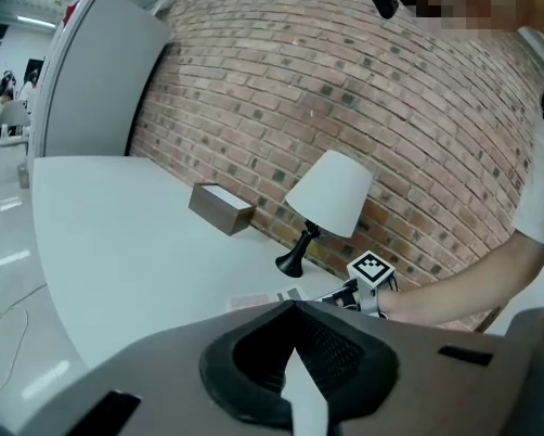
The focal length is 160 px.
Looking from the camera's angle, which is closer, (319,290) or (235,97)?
(319,290)

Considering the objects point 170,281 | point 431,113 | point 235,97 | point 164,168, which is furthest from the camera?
point 164,168

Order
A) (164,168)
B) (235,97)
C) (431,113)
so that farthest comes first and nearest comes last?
(164,168)
(235,97)
(431,113)

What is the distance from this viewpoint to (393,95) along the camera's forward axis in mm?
384

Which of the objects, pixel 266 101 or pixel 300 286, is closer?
pixel 300 286

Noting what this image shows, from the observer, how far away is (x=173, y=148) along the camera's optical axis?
0.735 meters

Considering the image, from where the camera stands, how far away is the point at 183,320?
0.238m

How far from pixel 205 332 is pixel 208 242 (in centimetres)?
41.7

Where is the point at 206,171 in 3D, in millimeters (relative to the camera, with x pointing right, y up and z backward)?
(-288, 200, -691)

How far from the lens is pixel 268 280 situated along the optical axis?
0.424 meters

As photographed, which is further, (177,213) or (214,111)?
(214,111)

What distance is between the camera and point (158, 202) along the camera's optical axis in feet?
1.670

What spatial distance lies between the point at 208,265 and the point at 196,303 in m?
0.111

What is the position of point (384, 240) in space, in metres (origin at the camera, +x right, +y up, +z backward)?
(0.394, -0.079, -0.494)

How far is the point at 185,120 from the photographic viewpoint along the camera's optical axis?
684 mm

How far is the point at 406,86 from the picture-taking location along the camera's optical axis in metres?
0.356

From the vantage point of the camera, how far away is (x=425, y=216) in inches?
16.69

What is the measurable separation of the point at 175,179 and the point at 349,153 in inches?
29.81

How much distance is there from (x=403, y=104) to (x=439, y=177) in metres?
0.280

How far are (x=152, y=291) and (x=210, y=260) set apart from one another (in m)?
0.158

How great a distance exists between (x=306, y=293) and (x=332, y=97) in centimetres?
64.1

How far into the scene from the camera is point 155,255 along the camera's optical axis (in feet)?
1.076

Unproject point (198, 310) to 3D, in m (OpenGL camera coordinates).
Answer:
(-0.137, -0.167, -0.268)
